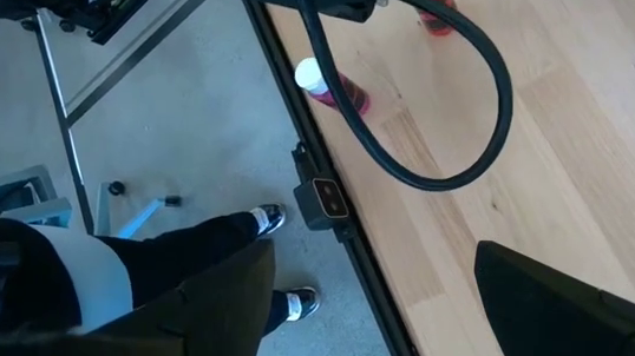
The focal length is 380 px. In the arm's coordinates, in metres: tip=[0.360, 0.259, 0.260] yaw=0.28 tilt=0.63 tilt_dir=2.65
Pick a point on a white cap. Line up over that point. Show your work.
White cap: pixel (309, 78)
Spot straight below the gripper: (493, 229)
Error right in the image ≈ -0.133 m
Error up in the image ≈ 0.129 m
Image right, in the arm's axes = (cos(yaw), sin(yaw)) = (cos(0.28), sin(0.28)) = (0.961, 0.276)
Image up, in the arm's axes = (-sin(yaw), cos(yaw)) = (-0.276, 0.961)
Move = error right × image right + error up × image up = -0.133 × (0.961, 0.276) + 0.129 × (-0.276, 0.961) = (-0.163, 0.087) m
Target = tip + move = (0.360, 0.259) + (-0.163, 0.087) = (0.197, 0.346) m
Length of the move = √((-0.163)² + 0.087²) = 0.185 m
Lined up before the move (within 0.02 m)? 0.185 ≥ 0.02, so no
